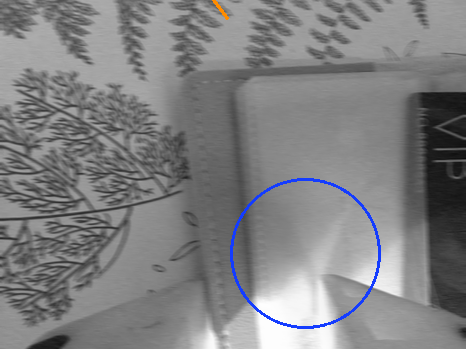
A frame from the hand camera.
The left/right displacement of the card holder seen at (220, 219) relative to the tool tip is 1.1 centimetres to the left.
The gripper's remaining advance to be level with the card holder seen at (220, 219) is 0.7 centimetres.
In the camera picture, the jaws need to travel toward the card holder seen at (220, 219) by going up.
